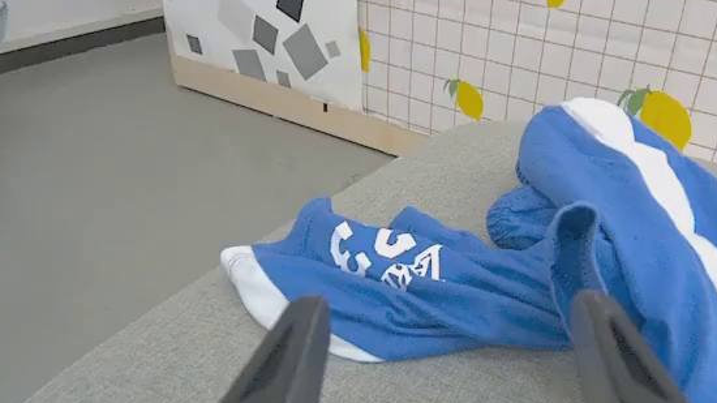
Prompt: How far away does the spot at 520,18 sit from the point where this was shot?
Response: Approximately 100.7 cm.

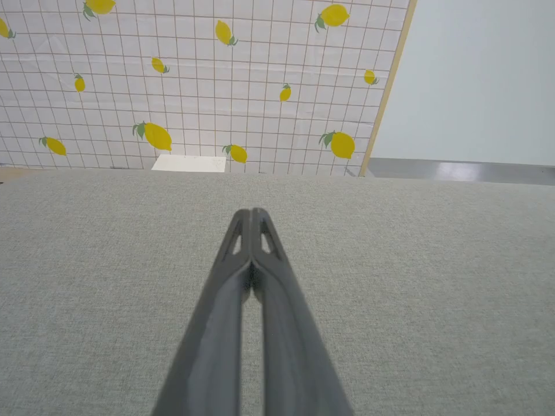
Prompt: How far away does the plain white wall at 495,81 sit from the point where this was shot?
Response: Approximately 102.7 cm.

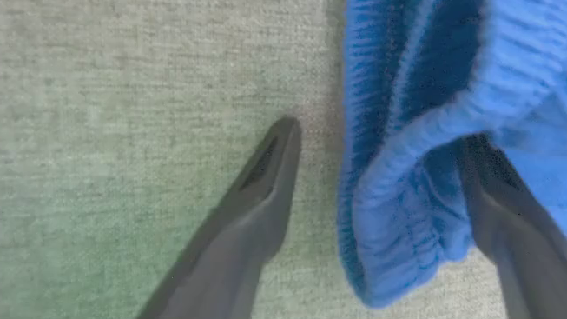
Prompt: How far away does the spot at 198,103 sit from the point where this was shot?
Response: Approximately 9.2 cm.

